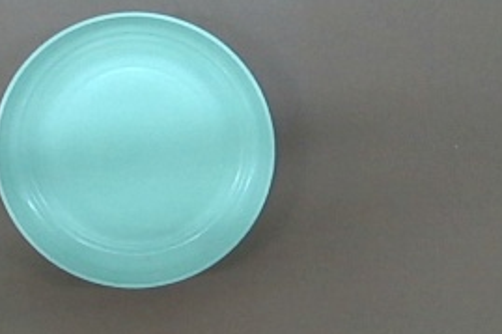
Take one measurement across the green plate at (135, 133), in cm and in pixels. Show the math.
Physical span ≈ 19.7 cm
Edge pixels: (133, 13), (133, 286)
Apparent span = 286 − 13 = 273 px
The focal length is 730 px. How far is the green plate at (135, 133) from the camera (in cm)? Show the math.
Depth = focal length × physical span / apparent span = 730 × 19.7 / 273 = 52.7 cm
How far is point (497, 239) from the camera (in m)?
0.552
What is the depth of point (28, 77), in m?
0.506
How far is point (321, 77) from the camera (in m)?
0.528
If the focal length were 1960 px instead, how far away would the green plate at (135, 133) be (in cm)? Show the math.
Depth = focal length × physical span / apparent span = 1960 × 19.7 / 273 = 141.4 cm
